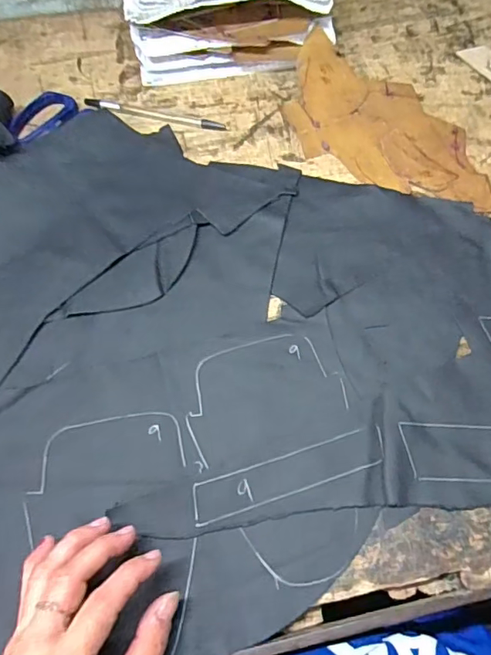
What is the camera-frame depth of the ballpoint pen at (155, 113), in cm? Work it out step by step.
Edge pixels: (83, 100), (227, 129)
Actual size parallel to the image plane ≈ 13.9 cm
Size in the image = √((227 - 83)² + (129 - 100)²) = 147 px
Focal length ≈ 500 px
Distance from the camera = focal length · actual size / size in the image = 500 · 13.9 / 147 = 47.3 cm
